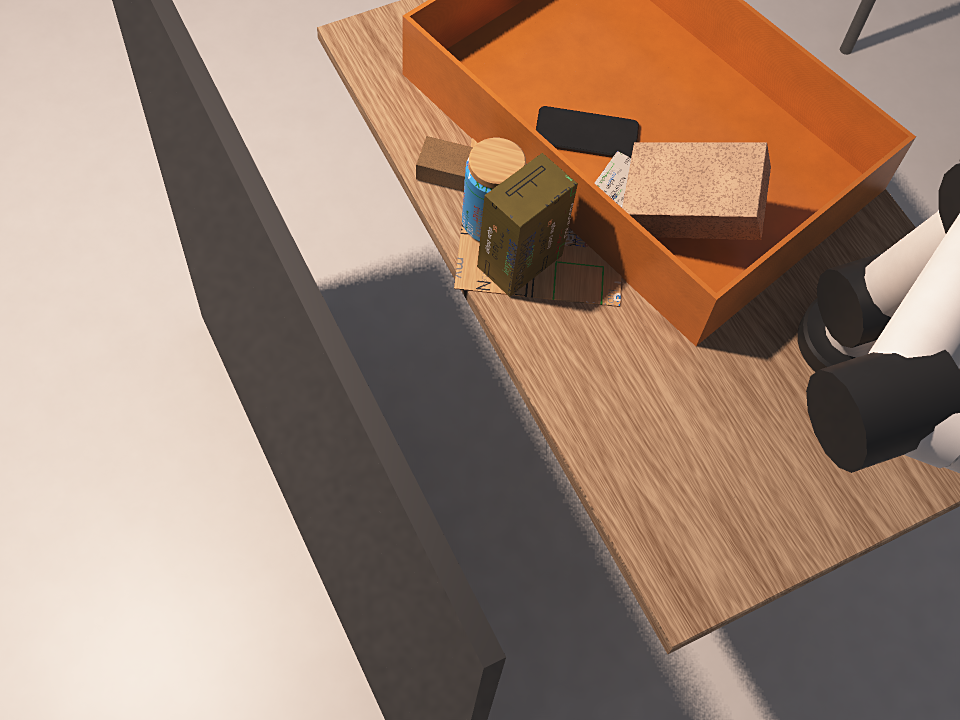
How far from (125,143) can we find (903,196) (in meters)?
1.65

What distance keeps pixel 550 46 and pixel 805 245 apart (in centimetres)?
50.1

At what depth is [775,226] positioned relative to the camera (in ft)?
5.61

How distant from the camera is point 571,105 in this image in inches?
70.48

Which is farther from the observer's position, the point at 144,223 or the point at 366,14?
the point at 144,223

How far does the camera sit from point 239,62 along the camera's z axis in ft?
8.78

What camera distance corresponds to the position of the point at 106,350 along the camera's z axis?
2325mm

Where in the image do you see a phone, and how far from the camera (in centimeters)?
(587, 131), 175.9 centimeters

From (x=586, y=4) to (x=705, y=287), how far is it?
602mm

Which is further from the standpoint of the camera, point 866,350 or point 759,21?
point 759,21

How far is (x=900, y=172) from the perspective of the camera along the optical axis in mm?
2639

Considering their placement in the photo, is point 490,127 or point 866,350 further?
point 490,127

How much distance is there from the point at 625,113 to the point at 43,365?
3.987ft

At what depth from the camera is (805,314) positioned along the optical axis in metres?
1.61

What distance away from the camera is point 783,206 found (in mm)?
1726

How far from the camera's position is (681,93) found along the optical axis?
181.3 centimetres

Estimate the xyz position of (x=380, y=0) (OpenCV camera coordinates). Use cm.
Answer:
(-22.7, -82.1, 278.6)

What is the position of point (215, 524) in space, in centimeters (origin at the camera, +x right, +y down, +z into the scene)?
(-47.1, 29.3, 217.5)
